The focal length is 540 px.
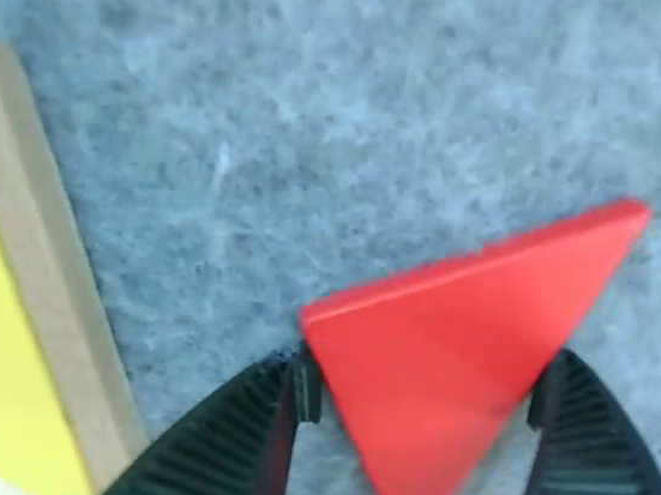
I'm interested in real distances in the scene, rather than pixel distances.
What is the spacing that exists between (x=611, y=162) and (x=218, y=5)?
7.3cm

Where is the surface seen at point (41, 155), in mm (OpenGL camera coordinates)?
(-51, 16, -100)

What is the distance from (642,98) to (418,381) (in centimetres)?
6.6

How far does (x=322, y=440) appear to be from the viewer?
12.3 centimetres

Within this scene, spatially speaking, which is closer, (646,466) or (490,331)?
(646,466)

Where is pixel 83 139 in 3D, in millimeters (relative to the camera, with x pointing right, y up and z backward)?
(-45, 20, -102)

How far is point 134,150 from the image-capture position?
0.102 metres

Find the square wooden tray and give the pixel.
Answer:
(49,261)

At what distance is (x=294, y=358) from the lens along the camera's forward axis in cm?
10.7

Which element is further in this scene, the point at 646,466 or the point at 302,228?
the point at 302,228

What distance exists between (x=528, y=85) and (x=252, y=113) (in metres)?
0.048

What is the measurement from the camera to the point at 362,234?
0.104 m

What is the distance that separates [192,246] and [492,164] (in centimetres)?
5.9

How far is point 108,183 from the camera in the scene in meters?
0.105

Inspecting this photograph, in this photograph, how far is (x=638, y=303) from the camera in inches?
4.12

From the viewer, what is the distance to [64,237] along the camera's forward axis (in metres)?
0.105

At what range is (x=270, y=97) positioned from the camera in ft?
0.314

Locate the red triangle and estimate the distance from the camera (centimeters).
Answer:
[469,344], 10.3 centimeters
